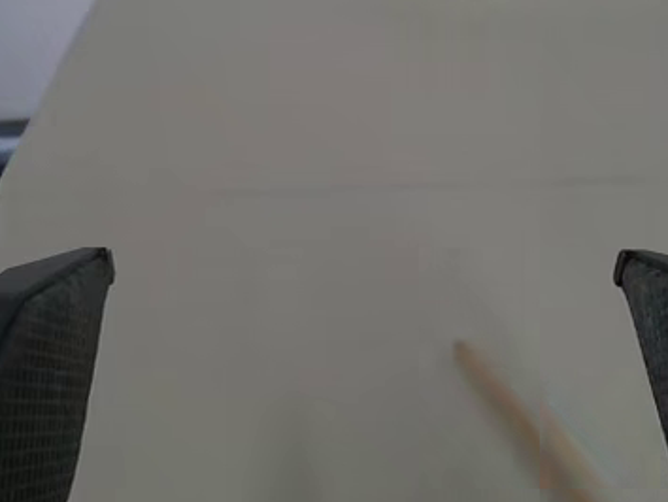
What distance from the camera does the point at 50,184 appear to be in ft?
1.230

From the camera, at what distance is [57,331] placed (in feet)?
0.264

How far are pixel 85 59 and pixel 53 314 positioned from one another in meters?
0.445

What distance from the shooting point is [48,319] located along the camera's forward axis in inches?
3.06

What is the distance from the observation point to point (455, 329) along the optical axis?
0.901ft

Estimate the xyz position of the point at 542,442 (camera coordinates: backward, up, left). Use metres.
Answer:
(-0.236, -0.059, -0.064)

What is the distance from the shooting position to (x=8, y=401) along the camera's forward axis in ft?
0.220

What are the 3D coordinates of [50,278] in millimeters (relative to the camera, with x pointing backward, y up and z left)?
(-82, -3, 32)

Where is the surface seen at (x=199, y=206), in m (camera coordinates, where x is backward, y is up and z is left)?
(-0.350, 0.021, 0.064)

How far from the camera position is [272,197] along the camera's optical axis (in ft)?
1.149

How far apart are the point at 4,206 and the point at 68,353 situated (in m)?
0.313

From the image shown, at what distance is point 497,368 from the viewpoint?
25.9cm

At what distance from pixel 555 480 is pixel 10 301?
0.191 m

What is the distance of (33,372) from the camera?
2.85 inches

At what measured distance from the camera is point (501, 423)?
0.243 metres
